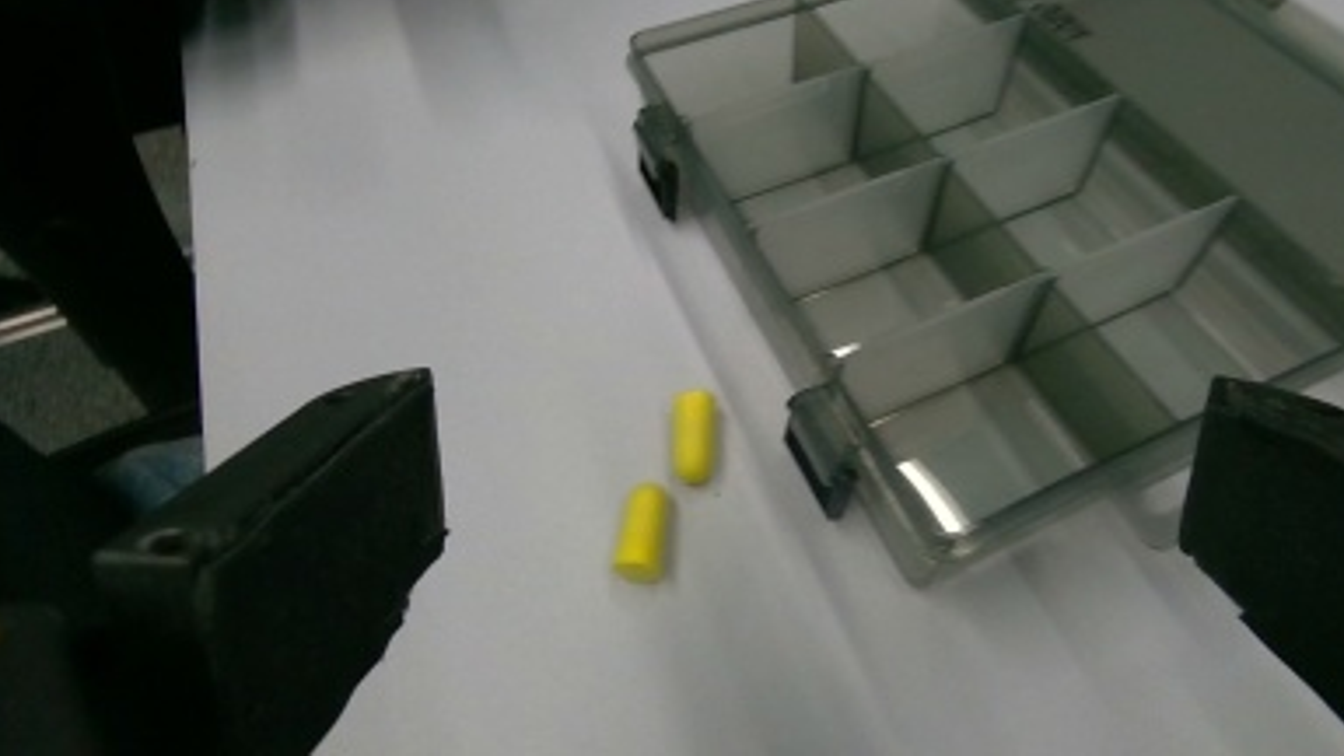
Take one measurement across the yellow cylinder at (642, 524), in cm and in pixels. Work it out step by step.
True size ≈ 2.4 cm
Edges: (637, 578), (647, 484)
Size in the image = √((647 - 637)² + (578 - 484)²) = 95 px
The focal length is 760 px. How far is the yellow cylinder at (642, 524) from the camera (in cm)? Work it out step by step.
Distance from the camera = focal length · true size / size in the image = 760 · 2.4 / 95 = 19.2 cm
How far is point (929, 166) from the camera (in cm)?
21.9
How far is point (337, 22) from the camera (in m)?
0.346
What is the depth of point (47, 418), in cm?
104.0
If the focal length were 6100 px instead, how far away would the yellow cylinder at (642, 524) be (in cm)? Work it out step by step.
Distance from the camera = focal length · true size / size in the image = 6100 · 2.4 / 95 = 154.1 cm
